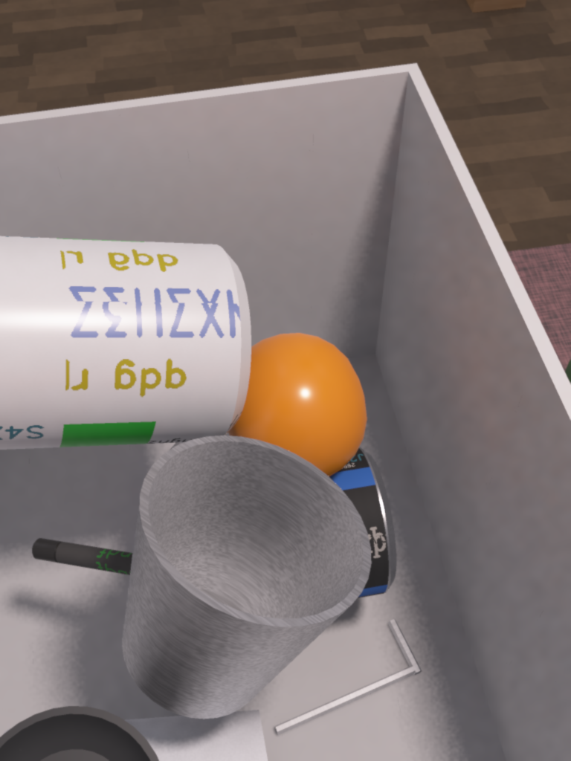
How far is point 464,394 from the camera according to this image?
1.301 ft

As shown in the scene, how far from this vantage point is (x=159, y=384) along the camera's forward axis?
327mm

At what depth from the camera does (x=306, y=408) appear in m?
0.358

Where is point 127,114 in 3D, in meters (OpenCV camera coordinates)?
(-0.072, -0.122, 0.390)

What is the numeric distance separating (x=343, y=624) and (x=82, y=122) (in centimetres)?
29.1

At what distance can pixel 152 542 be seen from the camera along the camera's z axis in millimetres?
276

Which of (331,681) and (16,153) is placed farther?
(331,681)

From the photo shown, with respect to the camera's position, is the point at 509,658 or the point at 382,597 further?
the point at 382,597

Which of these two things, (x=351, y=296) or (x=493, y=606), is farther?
(x=351, y=296)

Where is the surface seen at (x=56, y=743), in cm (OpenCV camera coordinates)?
(-9.2, 14.6, 34.4)

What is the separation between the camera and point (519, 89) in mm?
2049

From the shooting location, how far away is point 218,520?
0.346 meters

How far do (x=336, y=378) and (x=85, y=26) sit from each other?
2.153 m

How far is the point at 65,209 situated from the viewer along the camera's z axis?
1.402 ft

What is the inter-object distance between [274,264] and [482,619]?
0.222 m

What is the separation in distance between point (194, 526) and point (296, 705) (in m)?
0.154

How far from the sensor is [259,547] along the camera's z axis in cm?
35.0

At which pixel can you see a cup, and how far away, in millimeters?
(244, 558), 354 millimeters
